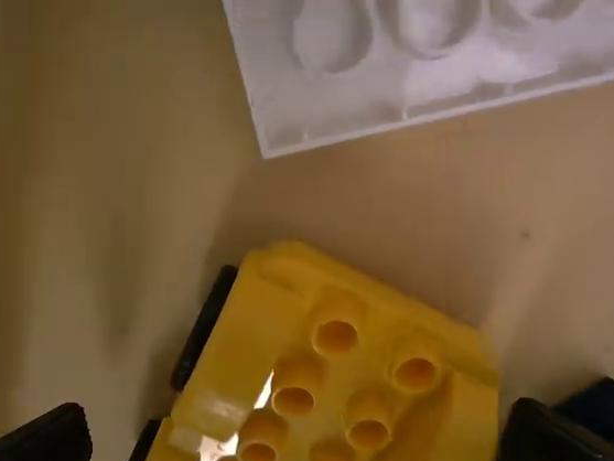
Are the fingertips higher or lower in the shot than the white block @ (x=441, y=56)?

In the shot, the fingertips appear lower than the white block @ (x=441, y=56).

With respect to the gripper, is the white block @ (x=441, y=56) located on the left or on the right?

Right.

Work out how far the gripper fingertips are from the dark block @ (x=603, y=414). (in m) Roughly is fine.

I estimate 0.07 meters.

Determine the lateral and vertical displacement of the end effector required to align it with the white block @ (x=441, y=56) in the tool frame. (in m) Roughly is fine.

Move the gripper 0.02 meters right and 0.07 meters up.

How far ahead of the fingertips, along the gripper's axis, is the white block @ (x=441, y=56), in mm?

The white block @ (x=441, y=56) is 6 millimeters ahead.

